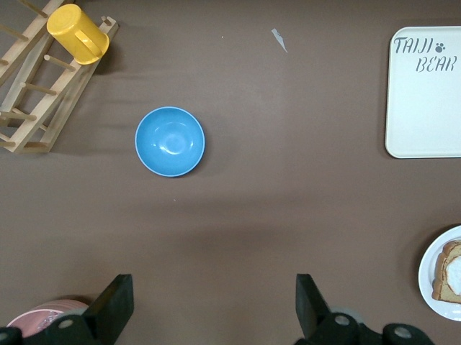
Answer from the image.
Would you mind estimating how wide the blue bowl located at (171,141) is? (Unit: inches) The real-world width of the blue bowl located at (171,141) is close to 5.4 inches.
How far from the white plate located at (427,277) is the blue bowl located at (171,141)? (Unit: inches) The vector from the blue bowl located at (171,141) to the white plate located at (427,277) has a length of 24.8 inches.
